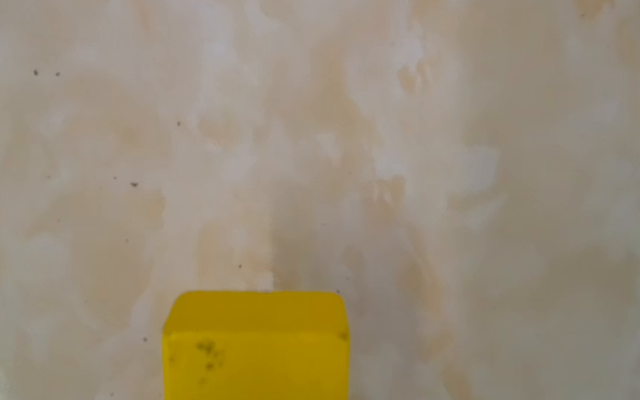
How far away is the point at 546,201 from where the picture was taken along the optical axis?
0.16 metres

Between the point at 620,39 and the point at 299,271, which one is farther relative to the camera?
the point at 620,39

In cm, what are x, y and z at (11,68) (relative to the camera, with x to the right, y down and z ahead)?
(-6.8, -2.7, 10.2)

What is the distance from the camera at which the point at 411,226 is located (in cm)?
14.6

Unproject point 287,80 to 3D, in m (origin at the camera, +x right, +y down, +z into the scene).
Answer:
(-0.009, -0.029, 0.125)

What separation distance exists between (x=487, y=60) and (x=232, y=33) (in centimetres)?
7.3

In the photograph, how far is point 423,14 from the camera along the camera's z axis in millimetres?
135

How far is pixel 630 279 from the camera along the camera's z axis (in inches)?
7.08

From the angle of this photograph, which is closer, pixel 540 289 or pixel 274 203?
pixel 274 203

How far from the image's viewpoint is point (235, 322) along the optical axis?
0.07 m

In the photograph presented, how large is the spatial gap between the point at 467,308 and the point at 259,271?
6.8 cm

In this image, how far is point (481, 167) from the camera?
15.1 centimetres

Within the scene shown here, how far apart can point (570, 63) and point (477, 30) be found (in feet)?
0.11

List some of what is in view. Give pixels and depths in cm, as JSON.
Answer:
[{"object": "yellow block", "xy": [257, 367], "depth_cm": 7.3}]

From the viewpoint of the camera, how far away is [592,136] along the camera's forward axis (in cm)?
16.3

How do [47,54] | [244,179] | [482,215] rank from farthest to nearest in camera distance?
[482,215] → [244,179] → [47,54]

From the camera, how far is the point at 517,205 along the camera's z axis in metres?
0.16

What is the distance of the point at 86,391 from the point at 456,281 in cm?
10.8
